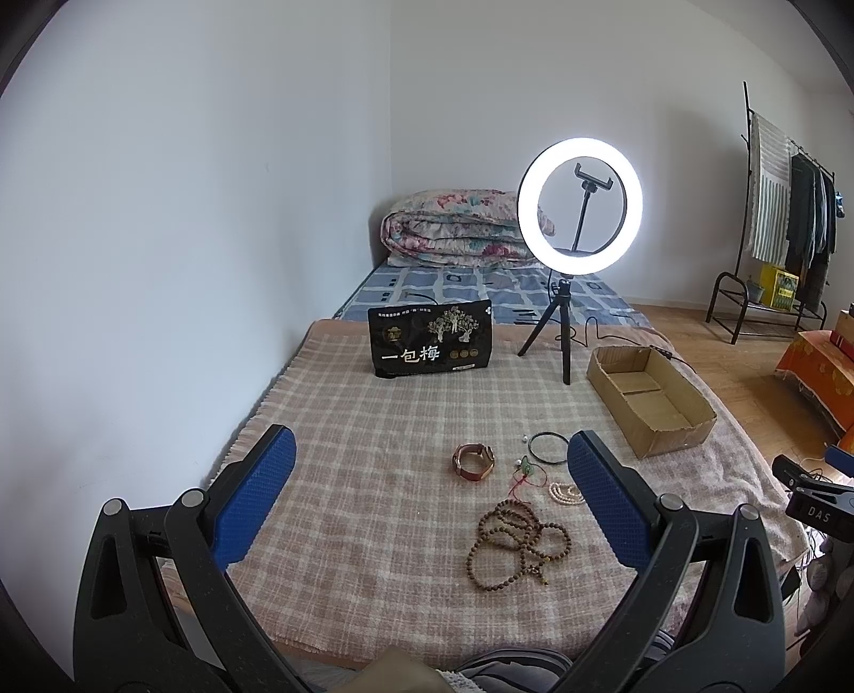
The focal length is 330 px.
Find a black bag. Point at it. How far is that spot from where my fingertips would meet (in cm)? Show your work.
Where the fingertips would meet: pixel (426, 421), depth ≈ 13.1 cm
Black bag: pixel (419, 338), depth ≈ 63.0 cm
Ahead = object depth - fingertip depth = 63.0 - 13.1 = 49.9 cm
Right of the fingertips ≈ -1.4 cm
Down from the fingertips ≈ -3.1 cm
Straight-line distance = √(ahead² + right² + down²) = √(49.9² + (-1.4)² + (-3.1)²) = 50.0 cm
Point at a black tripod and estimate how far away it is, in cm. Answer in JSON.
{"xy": [591, 184], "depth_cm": 47.5}
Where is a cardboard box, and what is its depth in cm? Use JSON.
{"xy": [659, 412], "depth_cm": 50.0}
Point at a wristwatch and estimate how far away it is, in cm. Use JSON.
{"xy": [475, 448], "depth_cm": 46.1}
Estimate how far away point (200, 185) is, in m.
0.364
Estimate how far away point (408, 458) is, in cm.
46.1
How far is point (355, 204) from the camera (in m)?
1.119
